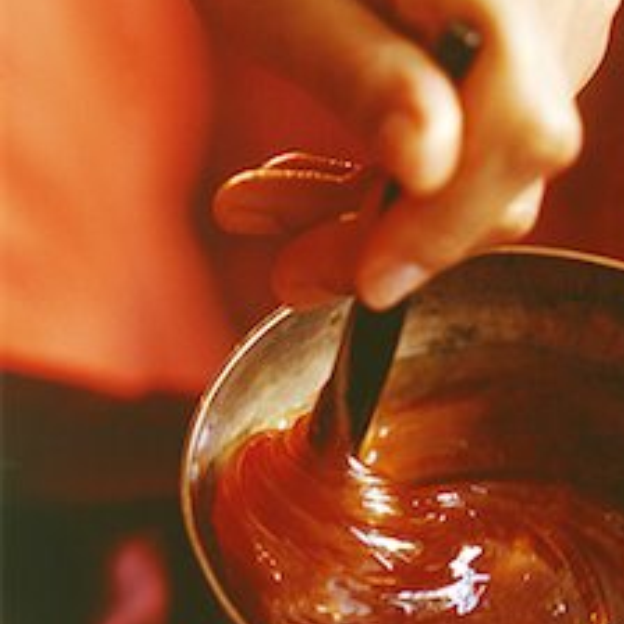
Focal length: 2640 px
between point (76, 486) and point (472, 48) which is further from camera Point (76, 486).
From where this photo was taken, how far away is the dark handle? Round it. About 20 inches.
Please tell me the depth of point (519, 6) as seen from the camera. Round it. About 19 inches.
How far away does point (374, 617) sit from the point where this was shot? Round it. About 20 inches.
